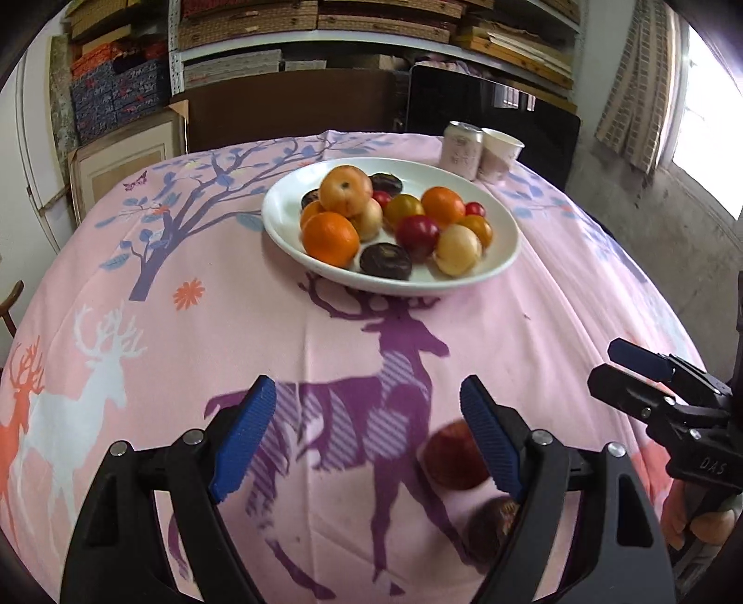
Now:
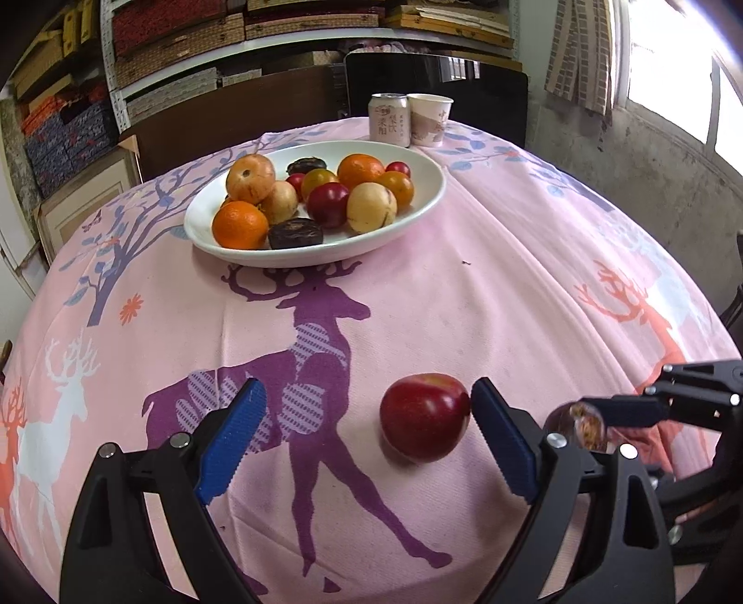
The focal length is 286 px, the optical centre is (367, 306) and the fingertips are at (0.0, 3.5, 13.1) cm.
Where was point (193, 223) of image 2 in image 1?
[272, 219]
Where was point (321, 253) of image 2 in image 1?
[414, 289]
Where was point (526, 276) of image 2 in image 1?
[572, 337]
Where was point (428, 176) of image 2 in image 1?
[505, 226]
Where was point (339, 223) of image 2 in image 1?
[424, 256]
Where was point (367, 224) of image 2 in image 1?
[455, 266]
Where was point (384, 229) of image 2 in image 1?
[475, 278]
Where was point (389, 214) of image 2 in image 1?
[476, 261]
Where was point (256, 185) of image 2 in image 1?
[354, 201]
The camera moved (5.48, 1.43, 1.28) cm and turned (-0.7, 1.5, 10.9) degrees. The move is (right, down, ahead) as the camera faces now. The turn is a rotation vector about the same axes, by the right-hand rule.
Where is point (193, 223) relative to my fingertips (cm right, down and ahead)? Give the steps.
Same point in image 1: (272, 219)
Lens distortion: too large to triangulate
Depth ≈ 21.7 cm
Right of the camera ≈ -15.8 cm
Down from the camera ≈ -7.5 cm
Offset = (right, down, depth) - fingertips = (-15.8, -7.5, 21.7) - (0.0, 3.5, 13.1) = (-15.8, -11.0, 8.6) cm
Between the fingers? no
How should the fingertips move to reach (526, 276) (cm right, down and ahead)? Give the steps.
Same point in image 1: (572, 337)
Lens distortion: too large to triangulate
Depth ≈ 19.8 cm
Right of the camera ≈ 12.4 cm
Down from the camera ≈ -2.3 cm
Offset = (right, down, depth) - fingertips = (12.4, -2.3, 19.8) - (0.0, 3.5, 13.1) = (12.4, -5.8, 6.7) cm
Between the fingers? no
